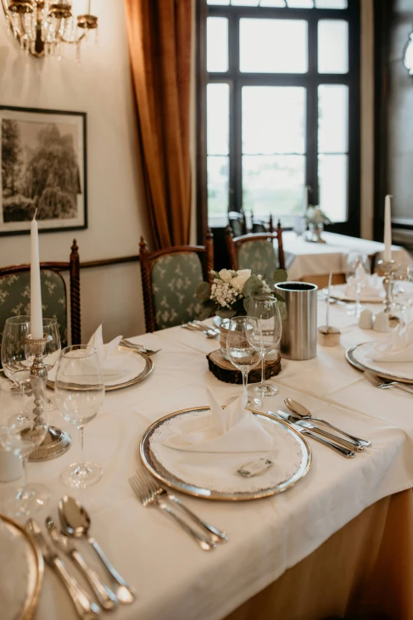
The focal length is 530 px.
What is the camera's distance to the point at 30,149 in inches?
105

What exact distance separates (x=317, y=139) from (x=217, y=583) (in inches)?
193

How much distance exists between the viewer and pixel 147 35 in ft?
9.87

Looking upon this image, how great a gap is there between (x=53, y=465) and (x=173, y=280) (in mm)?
1547

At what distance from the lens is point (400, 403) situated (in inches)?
50.4

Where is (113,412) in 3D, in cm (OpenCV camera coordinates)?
(-22, 24, 126)

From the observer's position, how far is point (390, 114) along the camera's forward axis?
16.4 ft

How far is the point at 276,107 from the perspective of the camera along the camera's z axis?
4974 millimetres

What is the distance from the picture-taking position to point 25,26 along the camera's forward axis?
2.33 meters

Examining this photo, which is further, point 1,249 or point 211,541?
point 1,249

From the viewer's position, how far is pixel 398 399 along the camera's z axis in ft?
4.28

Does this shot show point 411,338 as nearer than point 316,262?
Yes

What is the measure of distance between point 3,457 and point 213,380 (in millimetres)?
664

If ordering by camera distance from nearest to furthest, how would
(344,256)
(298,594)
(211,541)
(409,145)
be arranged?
1. (211,541)
2. (298,594)
3. (344,256)
4. (409,145)

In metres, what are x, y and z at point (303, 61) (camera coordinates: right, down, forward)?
(0.91, -2.34, 4.97)

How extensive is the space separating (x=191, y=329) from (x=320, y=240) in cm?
246

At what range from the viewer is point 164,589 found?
2.33 feet

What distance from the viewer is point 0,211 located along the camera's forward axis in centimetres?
260

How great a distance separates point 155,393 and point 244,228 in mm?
3184

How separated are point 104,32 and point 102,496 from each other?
8.89ft

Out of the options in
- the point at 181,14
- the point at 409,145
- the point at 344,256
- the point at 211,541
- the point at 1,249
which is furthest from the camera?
the point at 409,145

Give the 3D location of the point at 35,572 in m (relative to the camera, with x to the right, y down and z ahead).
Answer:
(-0.23, 0.35, 0.71)

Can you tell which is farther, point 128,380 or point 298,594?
point 128,380
